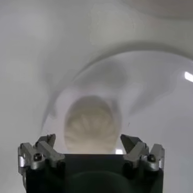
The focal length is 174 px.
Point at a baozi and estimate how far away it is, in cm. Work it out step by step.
Pixel: (90, 126)
Edge pixels: (65, 124), (118, 124)
Span in pixels = 118 − 65 = 53 px
Actual span ≈ 8.4 cm
Depth = focal length × actual span ÷ span in pixels = 174 × 8.4 ÷ 53 = 27.6 cm
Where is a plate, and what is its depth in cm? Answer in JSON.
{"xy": [183, 120], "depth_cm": 26.6}
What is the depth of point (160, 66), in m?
0.26
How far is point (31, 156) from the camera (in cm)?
14.5
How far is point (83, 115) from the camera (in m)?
0.26
